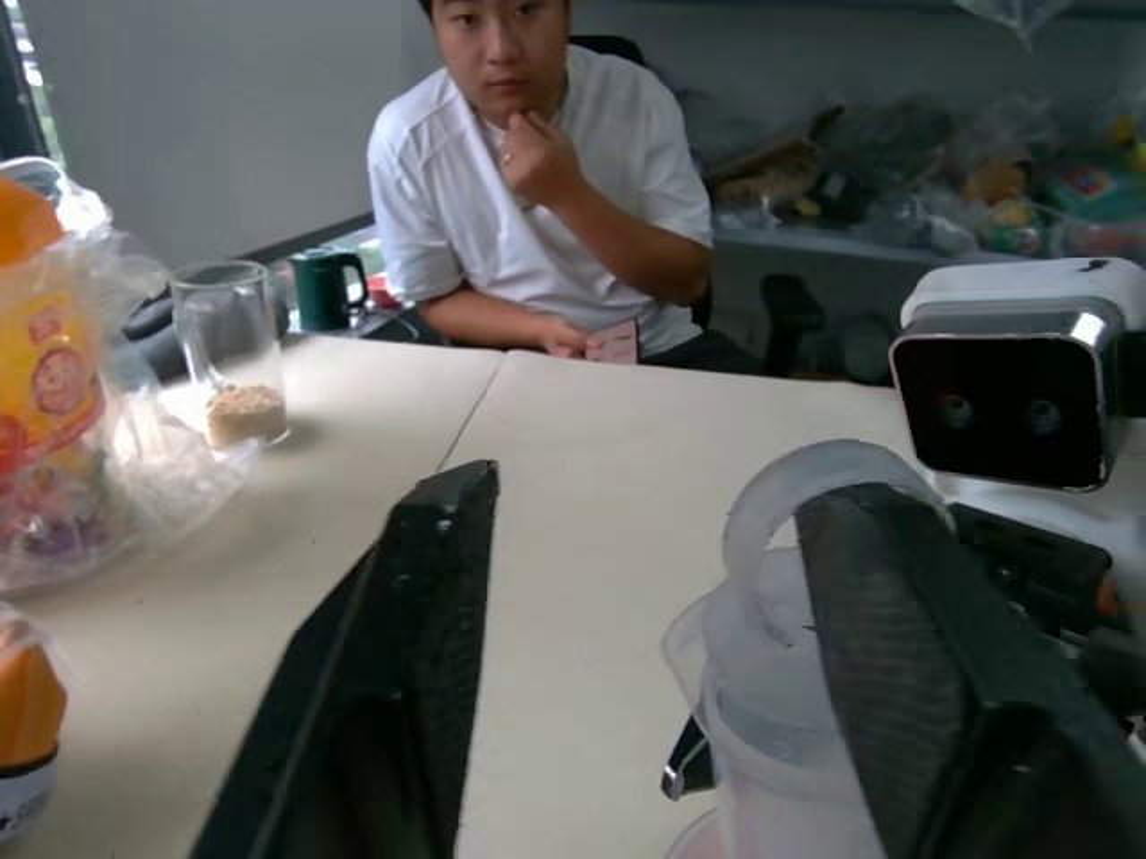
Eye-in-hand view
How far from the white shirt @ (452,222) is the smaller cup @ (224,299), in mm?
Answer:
509 millimetres
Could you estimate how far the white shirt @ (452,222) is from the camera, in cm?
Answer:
96.2 centimetres
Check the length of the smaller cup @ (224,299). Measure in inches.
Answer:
5.3 inches
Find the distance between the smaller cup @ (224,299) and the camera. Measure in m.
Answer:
0.498 metres
